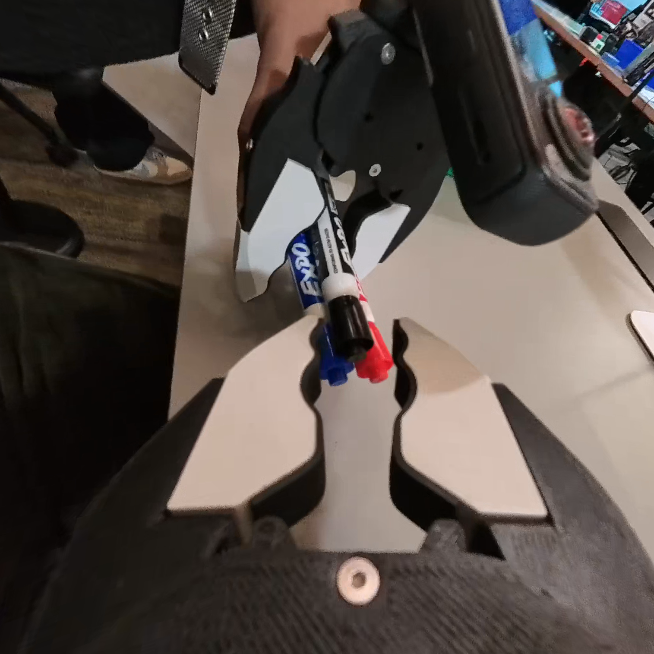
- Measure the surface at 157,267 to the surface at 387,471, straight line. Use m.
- 1.038 metres
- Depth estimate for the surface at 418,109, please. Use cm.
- 14.5 centimetres
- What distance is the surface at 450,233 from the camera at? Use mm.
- 356 millimetres
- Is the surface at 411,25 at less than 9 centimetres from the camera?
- no
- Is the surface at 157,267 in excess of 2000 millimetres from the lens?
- no
